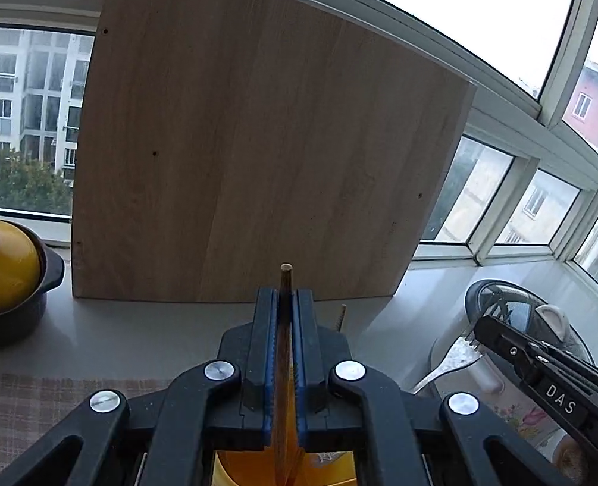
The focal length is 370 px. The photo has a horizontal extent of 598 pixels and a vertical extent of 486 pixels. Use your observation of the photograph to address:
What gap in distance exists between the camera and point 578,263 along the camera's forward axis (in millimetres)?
1304

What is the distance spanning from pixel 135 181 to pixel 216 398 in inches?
14.11

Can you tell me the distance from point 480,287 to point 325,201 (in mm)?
269

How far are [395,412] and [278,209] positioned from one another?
41.9 centimetres

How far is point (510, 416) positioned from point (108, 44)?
62.2cm

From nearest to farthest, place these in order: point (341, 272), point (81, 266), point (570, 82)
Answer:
point (81, 266) < point (341, 272) < point (570, 82)

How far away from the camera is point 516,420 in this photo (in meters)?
0.365

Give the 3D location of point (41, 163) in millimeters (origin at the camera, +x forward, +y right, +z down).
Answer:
(430, -376, -107)

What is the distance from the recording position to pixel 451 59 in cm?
55.7

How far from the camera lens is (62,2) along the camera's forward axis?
0.851 feet

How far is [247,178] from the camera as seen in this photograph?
0.435 metres

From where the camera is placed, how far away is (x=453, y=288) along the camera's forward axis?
0.800m

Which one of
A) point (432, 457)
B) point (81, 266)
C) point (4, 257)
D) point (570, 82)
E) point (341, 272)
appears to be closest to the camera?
point (432, 457)

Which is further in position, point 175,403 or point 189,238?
point 189,238

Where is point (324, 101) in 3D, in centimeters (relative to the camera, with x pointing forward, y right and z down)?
(42.4, 3.3, -17.2)

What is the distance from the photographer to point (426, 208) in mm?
606

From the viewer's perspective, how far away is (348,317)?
59.3 cm

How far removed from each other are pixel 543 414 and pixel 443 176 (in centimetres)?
41.3

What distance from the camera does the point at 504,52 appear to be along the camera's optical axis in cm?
63.4

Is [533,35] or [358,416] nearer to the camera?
[358,416]

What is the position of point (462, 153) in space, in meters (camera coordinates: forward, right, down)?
(0.753, 0.372, -0.193)

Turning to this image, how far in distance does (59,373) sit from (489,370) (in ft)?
1.614

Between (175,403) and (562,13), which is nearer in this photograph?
(175,403)
